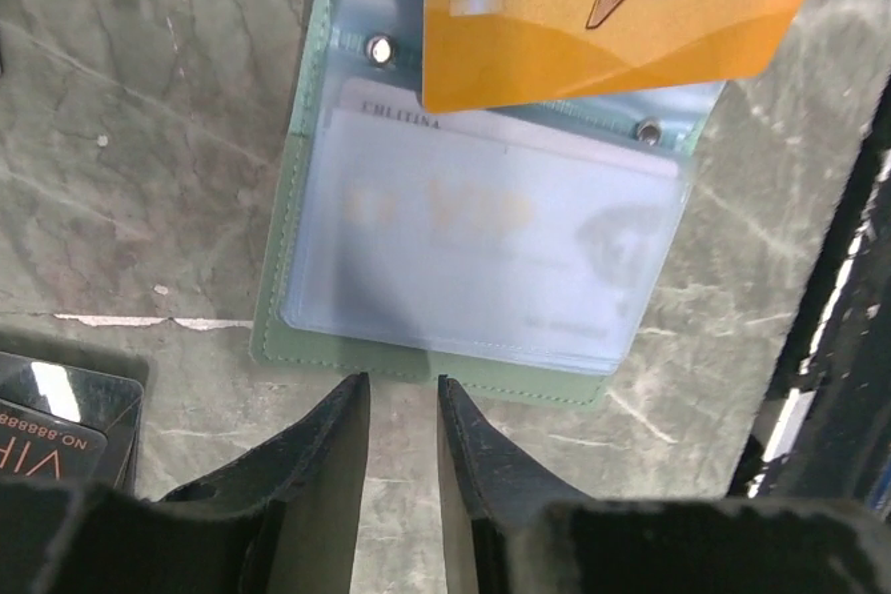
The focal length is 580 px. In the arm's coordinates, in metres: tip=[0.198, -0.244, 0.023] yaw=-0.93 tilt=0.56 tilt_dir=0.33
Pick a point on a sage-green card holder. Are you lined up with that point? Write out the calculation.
Sage-green card holder: pixel (316, 332)
Where the gripper would land: (394, 364)
Error right in the picture ≈ -0.021 m
Error up in the picture ≈ 0.012 m
Picture right, in the arm's axes = (cos(yaw), sin(yaw)) = (cos(-0.93), sin(-0.93)) = (0.598, -0.802)
Picture up, in the arm's axes = (-sin(yaw), cos(yaw)) = (0.802, 0.598)
Move = error right × picture right + error up × picture up = -0.021 × (0.598, -0.802) + 0.012 × (0.802, 0.598) = (-0.003, 0.024) m
New position = tip + move = (0.198, -0.244) + (-0.003, 0.024) = (0.195, -0.220) m
Distance to move = √((-0.003)² + 0.024²) = 0.024 m
Lined up (within 0.02 m)? 0.024 ≥ 0.02, so no
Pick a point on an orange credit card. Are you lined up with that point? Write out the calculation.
Orange credit card: pixel (516, 51)
Where the gripper would land: (394, 364)
Error right in the picture ≈ 0.023 m
Error up in the picture ≈ 0.079 m
Picture right, in the arm's axes = (cos(yaw), sin(yaw)) = (cos(-0.93), sin(-0.93)) = (0.598, -0.802)
Picture up, in the arm's axes = (-sin(yaw), cos(yaw)) = (0.802, 0.598)
Move = error right × picture right + error up × picture up = 0.023 × (0.598, -0.802) + 0.079 × (0.802, 0.598) = (0.077, 0.029) m
New position = tip + move = (0.198, -0.244) + (0.077, 0.029) = (0.275, -0.215) m
Distance to move = √(0.077² + 0.029²) = 0.082 m
Lined up (within 0.02 m)? 0.082 ≥ 0.02, so no
